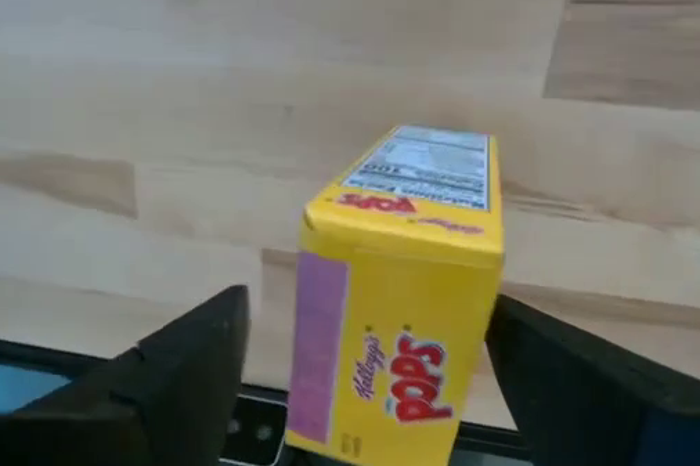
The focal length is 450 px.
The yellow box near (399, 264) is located 2.1 centimeters from the end effector's fingertips.
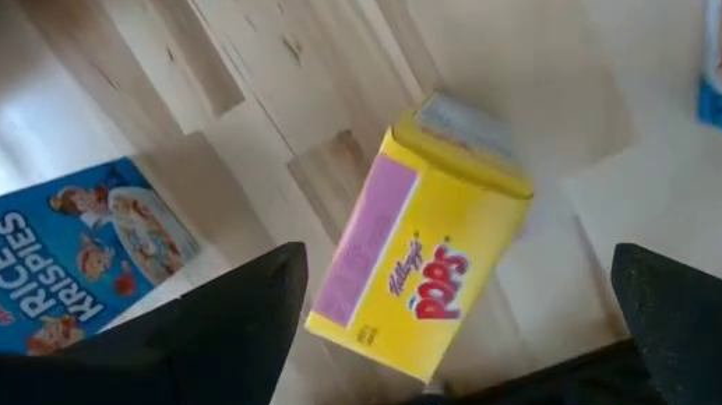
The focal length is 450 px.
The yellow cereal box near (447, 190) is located 2.3 centimeters from the end effector's fingertips.
